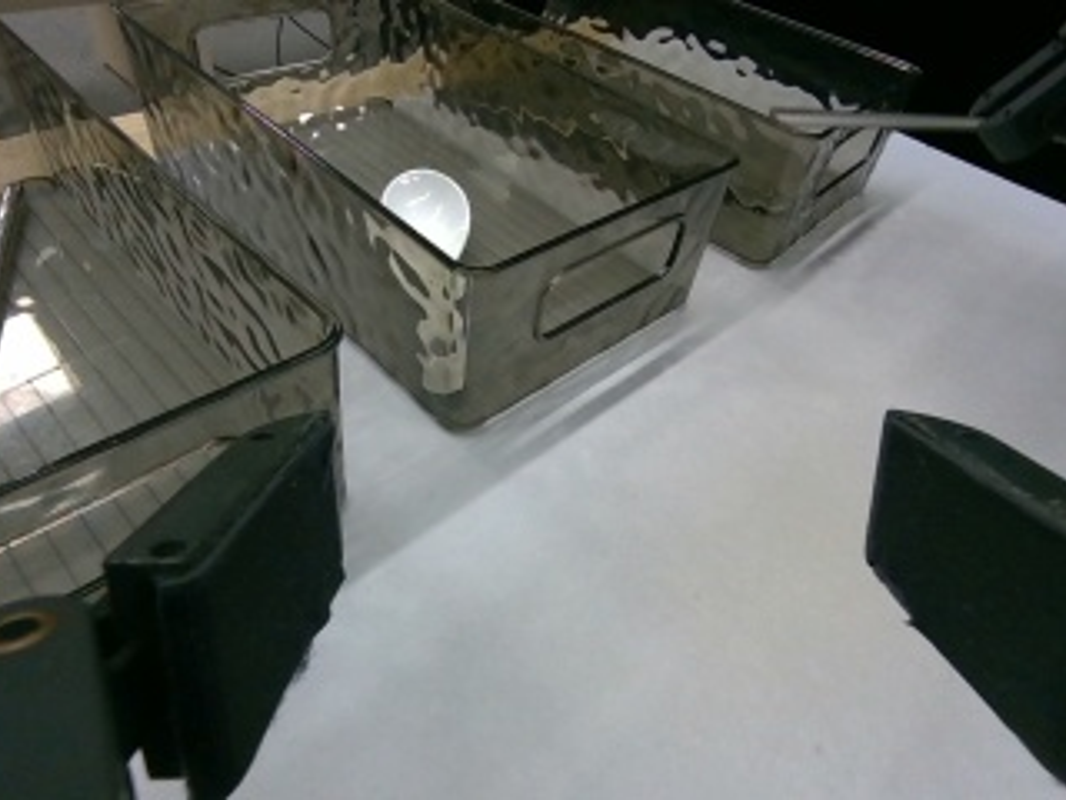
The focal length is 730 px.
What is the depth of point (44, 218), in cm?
33.0
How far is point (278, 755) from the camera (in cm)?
18.9
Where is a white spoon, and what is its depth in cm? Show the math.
Pixel: (424, 195)
Edge pixels: (398, 176), (469, 232)
Apparent size = sqrt((469 - 398)^2 + (232 - 176)^2) = 90 px
Actual size ≈ 4.5 cm
Distance = focal length * actual size / apparent size = 730 * 4.5 / 90 = 36.5 cm
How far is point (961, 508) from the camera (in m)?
0.080
